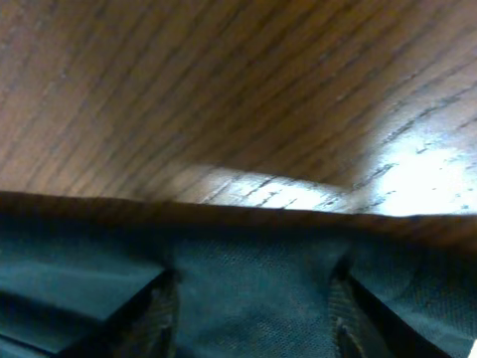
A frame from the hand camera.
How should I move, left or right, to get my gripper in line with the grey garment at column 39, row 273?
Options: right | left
left
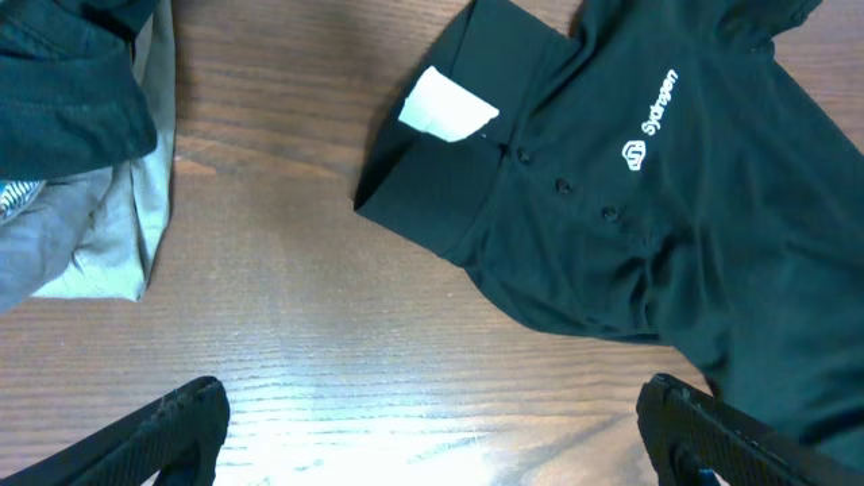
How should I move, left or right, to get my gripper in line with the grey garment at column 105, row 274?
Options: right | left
left
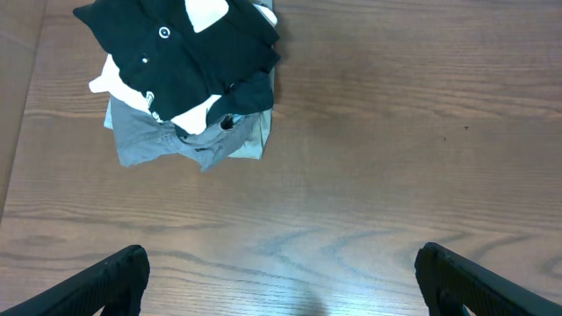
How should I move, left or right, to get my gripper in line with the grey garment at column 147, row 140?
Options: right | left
left
